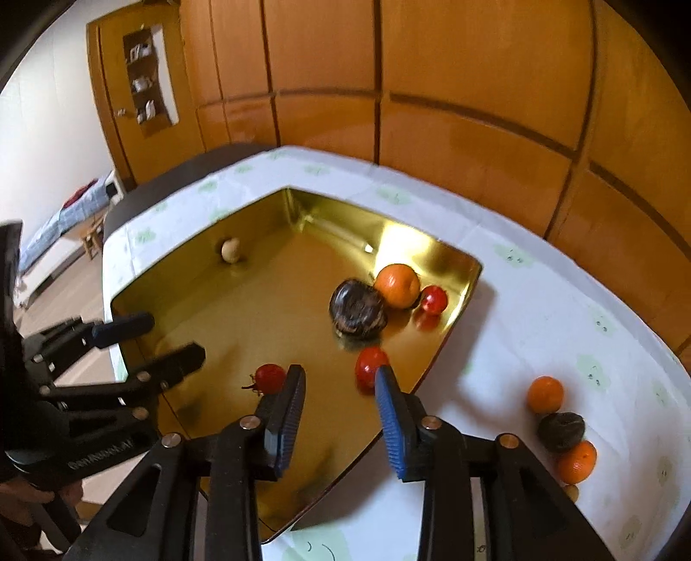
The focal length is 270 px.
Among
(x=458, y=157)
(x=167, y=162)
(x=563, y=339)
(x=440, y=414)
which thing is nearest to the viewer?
(x=440, y=414)

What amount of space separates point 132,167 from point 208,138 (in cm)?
144.5

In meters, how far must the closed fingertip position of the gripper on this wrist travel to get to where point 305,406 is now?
0.086

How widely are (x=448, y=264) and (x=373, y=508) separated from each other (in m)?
0.224

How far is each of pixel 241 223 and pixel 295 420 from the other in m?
0.289

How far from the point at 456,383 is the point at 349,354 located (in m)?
0.096

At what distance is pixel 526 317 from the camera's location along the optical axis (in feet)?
0.793

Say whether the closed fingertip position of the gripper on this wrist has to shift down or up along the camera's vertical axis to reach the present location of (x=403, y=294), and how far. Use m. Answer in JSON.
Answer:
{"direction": "up", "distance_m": 0.043}

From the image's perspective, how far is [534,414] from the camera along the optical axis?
175 mm

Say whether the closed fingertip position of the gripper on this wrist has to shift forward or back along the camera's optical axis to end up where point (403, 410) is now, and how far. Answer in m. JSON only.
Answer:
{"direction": "back", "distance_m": 0.043}

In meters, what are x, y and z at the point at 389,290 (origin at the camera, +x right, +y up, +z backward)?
(0.042, 0.009, -0.225)

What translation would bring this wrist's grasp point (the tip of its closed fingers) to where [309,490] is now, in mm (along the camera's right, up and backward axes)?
(-23, -97, -23)

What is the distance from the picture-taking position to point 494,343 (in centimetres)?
22.5

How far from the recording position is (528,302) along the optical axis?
255mm

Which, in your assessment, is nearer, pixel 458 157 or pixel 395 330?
pixel 395 330

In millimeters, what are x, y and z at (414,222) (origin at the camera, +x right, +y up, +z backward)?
(105, 112, -352)

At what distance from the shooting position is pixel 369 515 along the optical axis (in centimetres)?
13.8

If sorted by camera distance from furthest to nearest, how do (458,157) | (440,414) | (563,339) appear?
(458,157)
(563,339)
(440,414)

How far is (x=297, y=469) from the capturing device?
163 mm

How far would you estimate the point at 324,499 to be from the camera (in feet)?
0.483

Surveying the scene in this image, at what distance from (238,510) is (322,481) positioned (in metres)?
0.142

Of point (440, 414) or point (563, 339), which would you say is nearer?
point (440, 414)

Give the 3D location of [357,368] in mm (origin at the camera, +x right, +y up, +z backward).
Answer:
(13, -50, -195)

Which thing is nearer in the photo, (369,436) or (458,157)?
(369,436)

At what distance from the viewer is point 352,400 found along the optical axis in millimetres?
198

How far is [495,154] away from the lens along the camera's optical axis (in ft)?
1.083

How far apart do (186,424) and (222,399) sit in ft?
0.137
